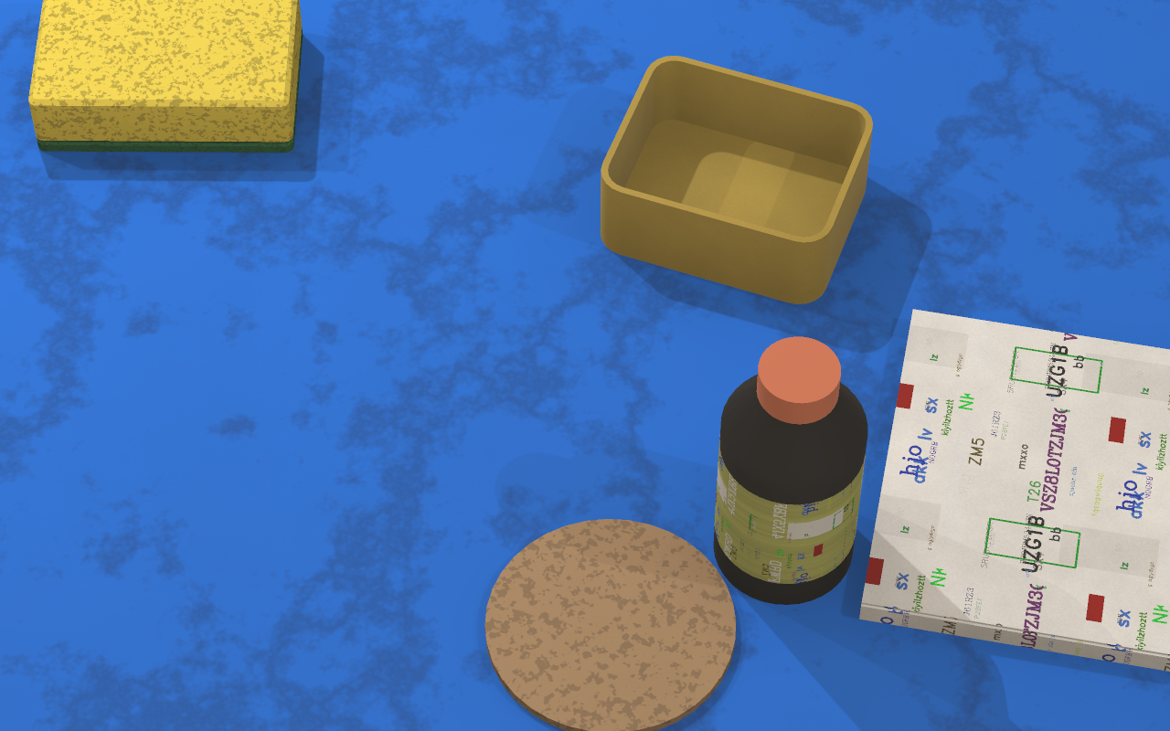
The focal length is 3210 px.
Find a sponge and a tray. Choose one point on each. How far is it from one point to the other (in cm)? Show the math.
Sponge: at (166, 76), depth ≈ 135.4 cm
Tray: at (735, 179), depth ≈ 135.9 cm
Difference in the image plane ≈ 24.4 cm
Depth difference = 135.9 − 135.4 = 0.5 cm
Total distance = √(difference in the image plane² + depth difference²) = √(24.4² + 0.5²) = 24.4 cm
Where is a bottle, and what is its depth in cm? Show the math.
Position in the image: (790, 476)
Edge pixels: (718, 463), (862, 477)
Apparent span = √((862 − 718)² + (477 − 463)²) = 145 px
Physical span ≈ 5.3 cm
Depth = focal length × physical span / apparent span = 3210 × 5.3 / 145 = 117.3 cm
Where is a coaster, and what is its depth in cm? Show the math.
Position in the image: (610, 627)
Edge pixels: (484, 625), (735, 625)
Apparent span = 735 − 484 = 251 px
Physical span ≈ 9.6 cm
Depth = focal length × physical span / apparent span = 3210 × 9.6 / 251 = 122.8 cm
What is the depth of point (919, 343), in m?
1.298
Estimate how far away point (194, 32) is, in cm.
136.9
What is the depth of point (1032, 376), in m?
1.288
